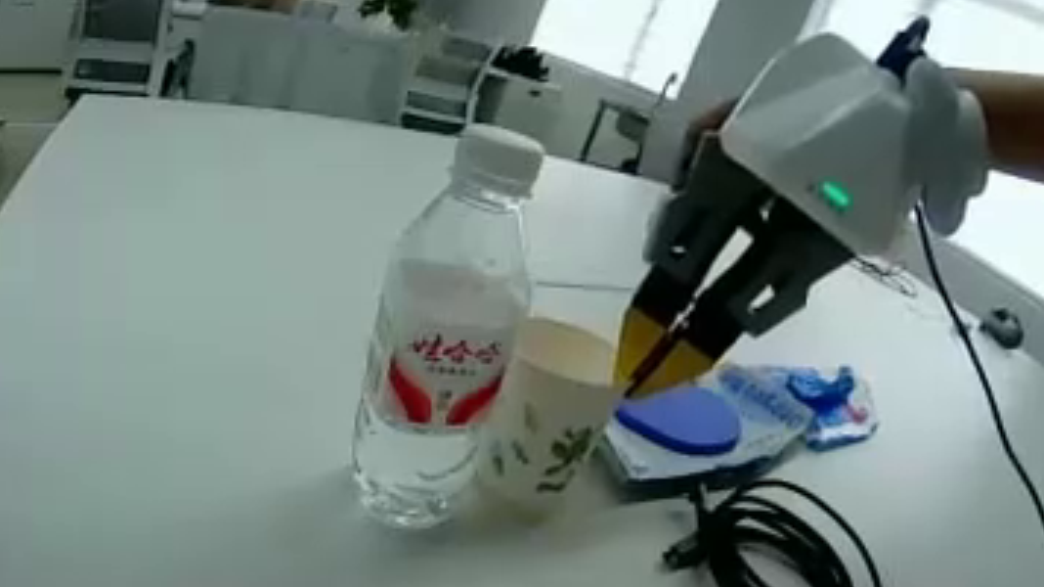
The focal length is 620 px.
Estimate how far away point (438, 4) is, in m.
5.166
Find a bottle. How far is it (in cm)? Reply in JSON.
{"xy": [456, 297], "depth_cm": 21.7}
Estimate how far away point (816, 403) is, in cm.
54.2
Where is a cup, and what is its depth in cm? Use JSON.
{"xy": [558, 394], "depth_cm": 27.4}
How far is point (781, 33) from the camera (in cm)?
284.7
